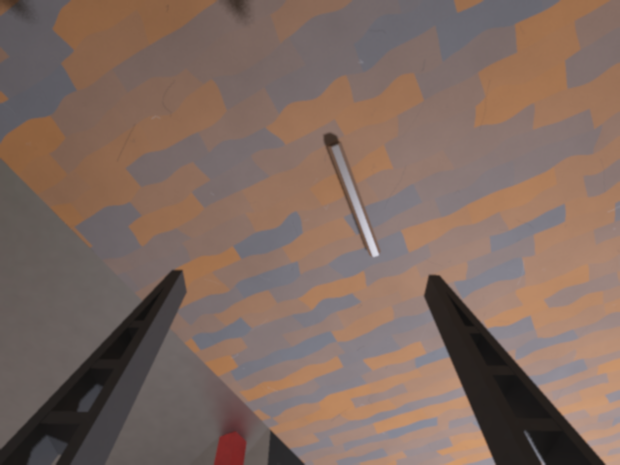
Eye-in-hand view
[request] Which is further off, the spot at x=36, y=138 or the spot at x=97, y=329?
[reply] the spot at x=97, y=329
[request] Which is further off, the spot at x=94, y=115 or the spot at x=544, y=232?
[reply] the spot at x=544, y=232
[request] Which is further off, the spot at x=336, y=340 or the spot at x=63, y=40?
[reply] the spot at x=336, y=340
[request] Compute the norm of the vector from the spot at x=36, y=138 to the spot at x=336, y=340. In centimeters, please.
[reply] 22.3 cm
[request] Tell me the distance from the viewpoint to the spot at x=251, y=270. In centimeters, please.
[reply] 22.7 cm
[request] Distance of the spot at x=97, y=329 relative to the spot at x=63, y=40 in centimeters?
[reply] 119.6 cm
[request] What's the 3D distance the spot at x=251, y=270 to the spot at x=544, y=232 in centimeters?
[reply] 18.7 cm
